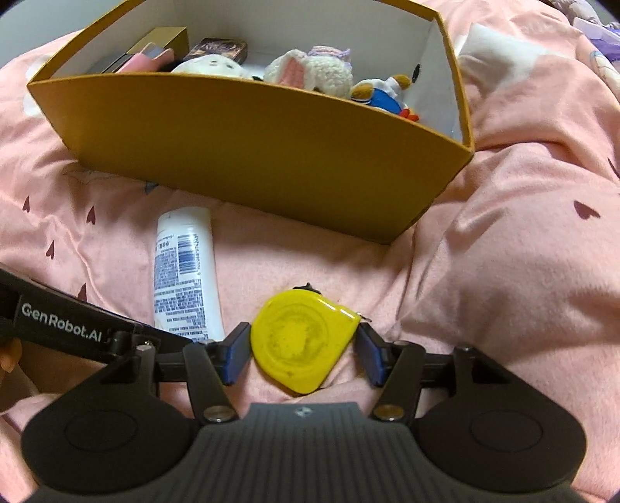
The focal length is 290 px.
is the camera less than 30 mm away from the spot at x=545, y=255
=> Nope.
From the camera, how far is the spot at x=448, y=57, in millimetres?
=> 152 mm.
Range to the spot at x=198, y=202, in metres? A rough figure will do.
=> 0.21 m.
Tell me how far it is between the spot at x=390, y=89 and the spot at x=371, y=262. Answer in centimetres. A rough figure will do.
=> 15 cm.
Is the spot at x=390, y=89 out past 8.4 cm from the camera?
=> Yep.
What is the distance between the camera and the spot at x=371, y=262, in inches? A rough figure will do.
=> 7 in.
